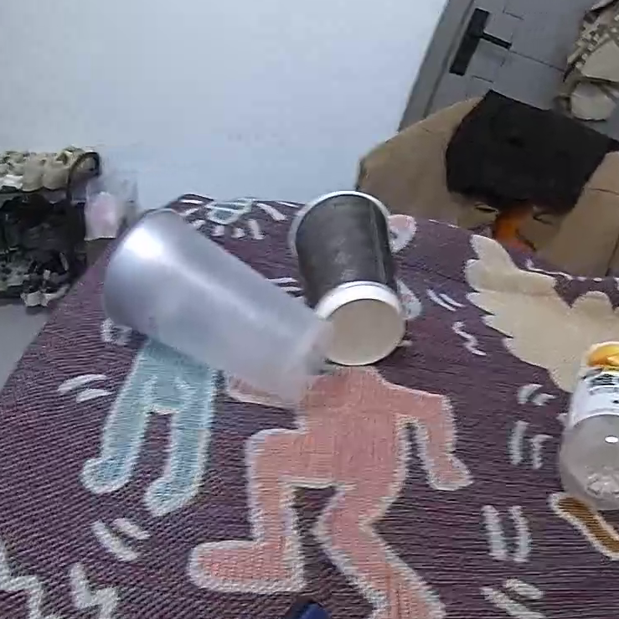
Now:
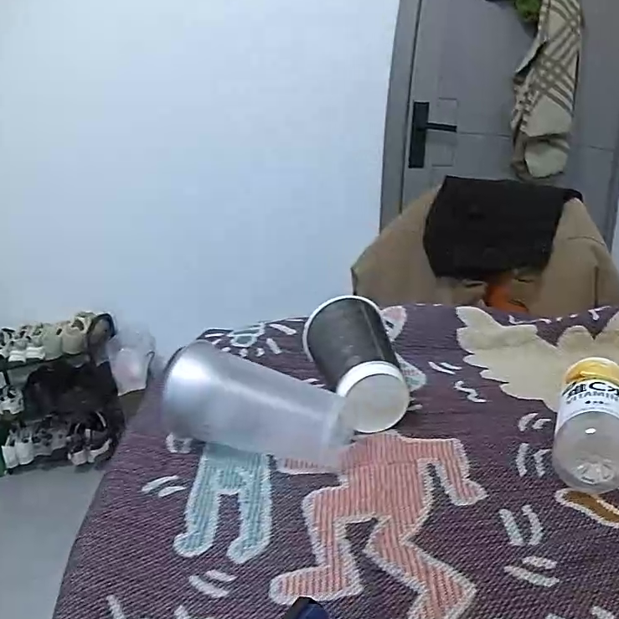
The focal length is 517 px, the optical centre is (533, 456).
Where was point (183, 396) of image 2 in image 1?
[132, 275]
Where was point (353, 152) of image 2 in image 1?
[397, 41]
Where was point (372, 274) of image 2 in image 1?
[382, 171]
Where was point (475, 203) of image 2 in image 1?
[517, 127]
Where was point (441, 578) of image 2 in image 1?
[404, 589]
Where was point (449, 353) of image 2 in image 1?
[452, 285]
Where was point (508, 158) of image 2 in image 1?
[554, 91]
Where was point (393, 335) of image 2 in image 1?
[395, 249]
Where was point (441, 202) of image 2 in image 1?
[478, 115]
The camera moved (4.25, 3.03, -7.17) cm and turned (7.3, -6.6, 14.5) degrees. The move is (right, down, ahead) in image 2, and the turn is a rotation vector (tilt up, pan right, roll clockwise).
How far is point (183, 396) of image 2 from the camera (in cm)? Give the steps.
Match in image 1: (132, 275)
Lens distortion: too large to triangulate
Estimated depth ≈ 33.3 cm
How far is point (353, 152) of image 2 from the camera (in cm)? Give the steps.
Match in image 1: (397, 41)
Lens distortion: too large to triangulate
Estimated depth ≈ 141.2 cm
